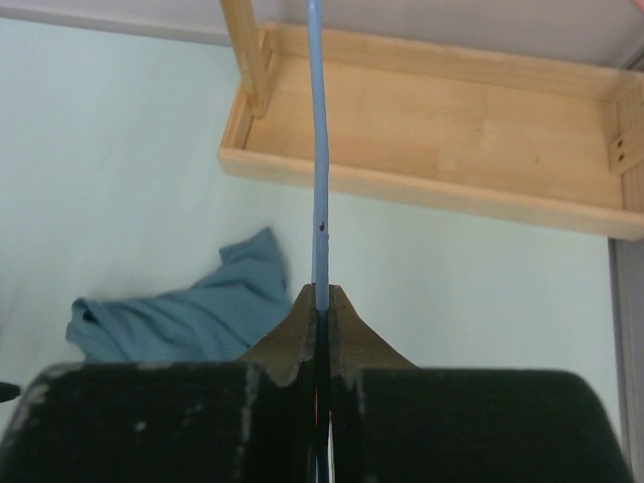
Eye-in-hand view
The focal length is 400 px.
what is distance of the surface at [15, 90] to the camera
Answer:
About 60.4 centimeters
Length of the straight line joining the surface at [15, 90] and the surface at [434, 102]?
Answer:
About 64.5 centimeters
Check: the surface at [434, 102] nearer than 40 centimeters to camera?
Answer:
No
